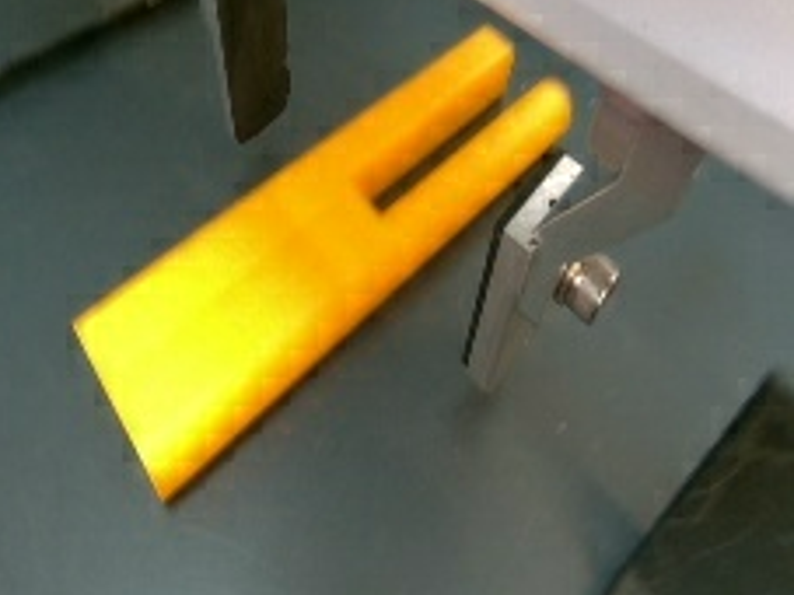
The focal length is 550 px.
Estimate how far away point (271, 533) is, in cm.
12.3
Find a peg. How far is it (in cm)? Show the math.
Position in the image: (386, 162)
Edges: (118, 416), (512, 48)
Span in pixels = sqrt((512 - 118)^2 + (416 - 48)^2) = 539 px
Real span ≈ 14.8 cm
Distance from the camera = focal length * real span / span in pixels = 550 * 14.8 / 539 = 15.1 cm
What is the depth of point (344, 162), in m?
0.154
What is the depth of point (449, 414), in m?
0.137
